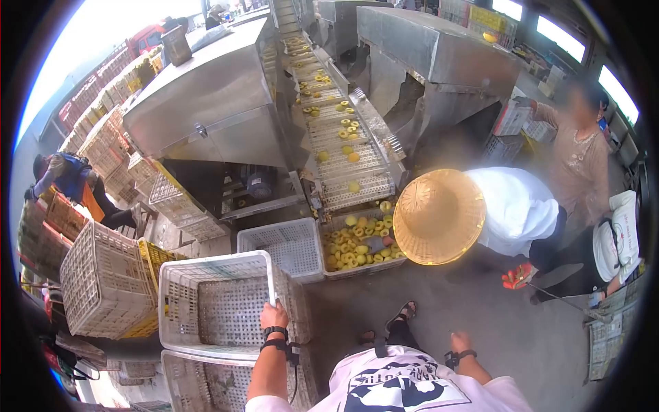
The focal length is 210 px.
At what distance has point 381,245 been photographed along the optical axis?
120.4 centimetres

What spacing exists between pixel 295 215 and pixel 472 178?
123.4 cm

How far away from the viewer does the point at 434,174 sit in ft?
2.340

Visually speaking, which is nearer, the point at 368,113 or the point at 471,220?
the point at 471,220

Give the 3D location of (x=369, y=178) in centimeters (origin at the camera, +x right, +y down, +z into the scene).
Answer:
(20.5, -18.2, 113.5)

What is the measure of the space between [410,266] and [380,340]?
0.836m

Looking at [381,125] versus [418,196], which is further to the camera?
[381,125]

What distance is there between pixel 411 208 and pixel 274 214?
1242 mm

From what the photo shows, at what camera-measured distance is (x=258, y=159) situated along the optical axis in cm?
83.5

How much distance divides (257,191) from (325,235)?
0.601m

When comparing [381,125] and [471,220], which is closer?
[471,220]

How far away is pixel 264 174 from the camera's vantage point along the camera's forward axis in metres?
1.146

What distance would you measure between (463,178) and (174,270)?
1221 millimetres

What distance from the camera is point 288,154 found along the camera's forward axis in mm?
864

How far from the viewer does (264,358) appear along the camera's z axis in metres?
0.384

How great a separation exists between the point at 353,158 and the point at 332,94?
0.739 meters

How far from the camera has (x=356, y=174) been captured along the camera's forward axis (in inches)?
45.09

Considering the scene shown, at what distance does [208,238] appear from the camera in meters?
1.420

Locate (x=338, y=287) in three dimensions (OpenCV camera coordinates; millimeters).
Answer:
(47, 537, 1434)

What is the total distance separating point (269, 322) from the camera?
0.514 meters

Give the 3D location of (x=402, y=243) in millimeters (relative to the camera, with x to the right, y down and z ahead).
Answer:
(254, 115, 725)
